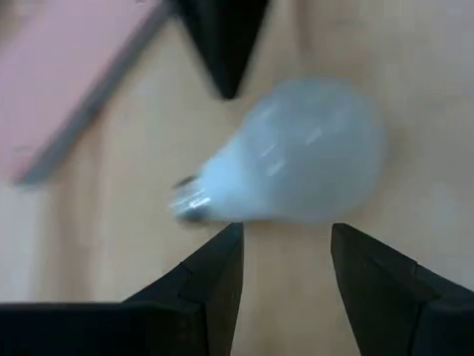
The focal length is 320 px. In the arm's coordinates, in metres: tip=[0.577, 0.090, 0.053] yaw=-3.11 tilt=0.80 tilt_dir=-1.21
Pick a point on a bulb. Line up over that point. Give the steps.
Bulb: at (286, 163)
Going straight down, the gripper lands at: (310, 255)
Gap right in the image ≈ 0.002 m
Gap up in the image ≈ 0.024 m
Image right, in the arm's axes = (cos(yaw), sin(yaw)) = (cos(-3.11), sin(-3.11)) = (-1.000, -0.032)
Image up, in the arm's axes = (-sin(yaw), cos(yaw)) = (0.032, -1.000)
Move = gap right · image right + gap up · image up = 0.002 · (-1.000, -0.032) + 0.024 · (0.032, -1.000) = (-0.001, -0.024) m
New position = tip + move = (0.577, 0.090) + (-0.001, -0.024) = (0.576, 0.066) m
Distance to move = √((-0.001)² + (-0.024)²) = 0.024 m
Lined up to begin with (within 0.02 m)? 0.024 ≥ 0.02, so no
